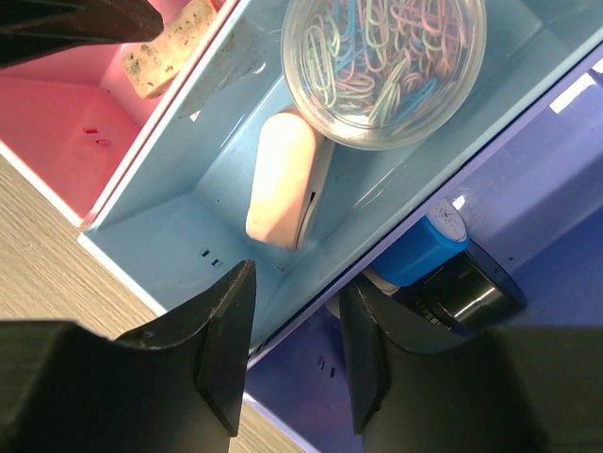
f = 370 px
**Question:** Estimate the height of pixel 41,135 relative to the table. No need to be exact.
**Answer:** 62mm

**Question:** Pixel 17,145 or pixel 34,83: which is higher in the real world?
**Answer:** pixel 17,145

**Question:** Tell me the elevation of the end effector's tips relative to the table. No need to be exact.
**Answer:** 45mm

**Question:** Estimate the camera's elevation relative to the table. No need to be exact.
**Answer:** 178mm

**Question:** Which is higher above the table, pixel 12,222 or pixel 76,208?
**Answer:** pixel 76,208

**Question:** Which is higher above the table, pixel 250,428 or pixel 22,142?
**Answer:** pixel 22,142

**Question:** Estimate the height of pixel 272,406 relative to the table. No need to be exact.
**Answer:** 76mm

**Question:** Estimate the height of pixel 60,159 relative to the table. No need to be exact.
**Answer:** 63mm

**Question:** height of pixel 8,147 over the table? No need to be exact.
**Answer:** 77mm

